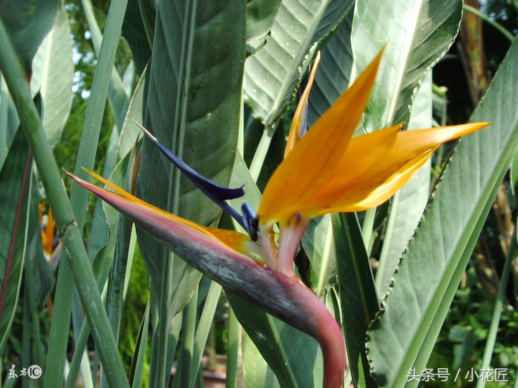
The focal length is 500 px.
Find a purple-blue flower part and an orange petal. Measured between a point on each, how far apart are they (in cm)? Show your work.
Purple-blue flower part: pixel (203, 181), depth: about 28.2 cm
Orange petal: pixel (383, 171), depth: about 26.6 cm
Offset in the image plane: about 9.8 cm
Depth offset = 28.2 - 26.6 = 1.6 cm
Distance = sqrt(offset in the image plane^2 + depth offset^2) = sqrt(9.8^2 + 1.6^2) = 9.9 cm
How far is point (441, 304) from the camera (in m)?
0.381
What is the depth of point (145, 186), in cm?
36.6
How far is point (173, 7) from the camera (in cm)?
32.4
